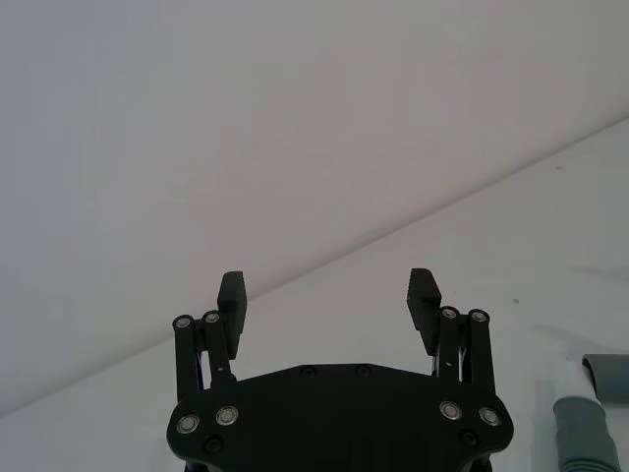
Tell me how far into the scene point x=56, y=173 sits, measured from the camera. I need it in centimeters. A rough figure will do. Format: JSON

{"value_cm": 24}

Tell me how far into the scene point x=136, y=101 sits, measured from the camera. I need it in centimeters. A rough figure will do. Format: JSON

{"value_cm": 25}

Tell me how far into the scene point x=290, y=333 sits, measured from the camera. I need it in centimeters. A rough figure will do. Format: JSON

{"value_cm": 29}

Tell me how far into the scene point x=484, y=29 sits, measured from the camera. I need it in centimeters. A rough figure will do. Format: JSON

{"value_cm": 38}

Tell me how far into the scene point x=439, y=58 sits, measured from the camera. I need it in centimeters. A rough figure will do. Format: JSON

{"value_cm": 37}

